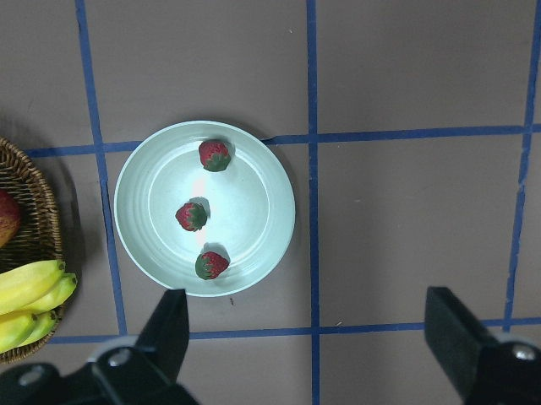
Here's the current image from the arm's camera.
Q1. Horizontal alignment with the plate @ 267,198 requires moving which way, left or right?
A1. left

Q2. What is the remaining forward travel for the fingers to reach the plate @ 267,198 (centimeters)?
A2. 29

